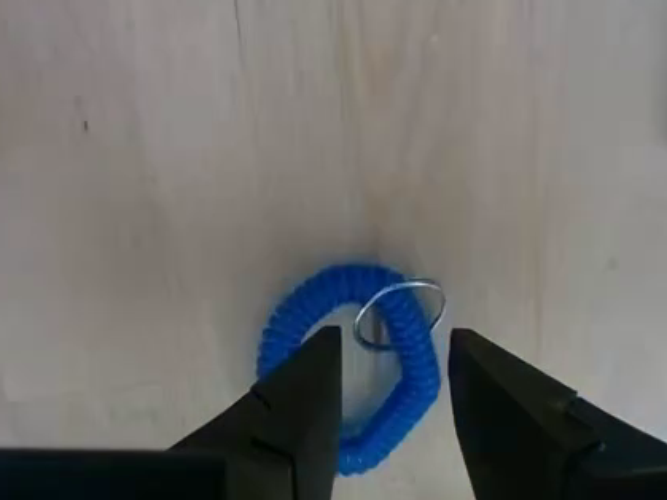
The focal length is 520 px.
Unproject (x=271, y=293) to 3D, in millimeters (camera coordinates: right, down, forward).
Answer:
(-16, 11, 132)

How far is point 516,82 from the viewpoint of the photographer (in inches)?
4.86

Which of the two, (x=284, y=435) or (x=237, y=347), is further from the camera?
(x=237, y=347)

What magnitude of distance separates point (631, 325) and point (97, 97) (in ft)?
0.490

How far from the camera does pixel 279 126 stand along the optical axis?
0.402 ft

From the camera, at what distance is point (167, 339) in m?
0.133

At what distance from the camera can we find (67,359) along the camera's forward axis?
0.133 metres

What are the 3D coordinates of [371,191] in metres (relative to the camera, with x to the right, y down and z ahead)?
(0.009, -0.014, 0.128)

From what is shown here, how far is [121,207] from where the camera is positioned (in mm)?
125

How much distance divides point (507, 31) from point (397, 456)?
11.6 centimetres

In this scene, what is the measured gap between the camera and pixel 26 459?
36mm

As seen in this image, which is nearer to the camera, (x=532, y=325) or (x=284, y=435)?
(x=284, y=435)

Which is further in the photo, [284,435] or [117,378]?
[117,378]

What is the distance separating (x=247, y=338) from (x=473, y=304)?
60 millimetres

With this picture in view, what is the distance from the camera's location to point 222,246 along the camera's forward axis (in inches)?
5.06

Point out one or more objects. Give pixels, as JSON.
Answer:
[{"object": "metal ring", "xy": [443, 306]}]

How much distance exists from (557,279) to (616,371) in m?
0.035

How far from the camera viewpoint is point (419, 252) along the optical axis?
13.2 centimetres
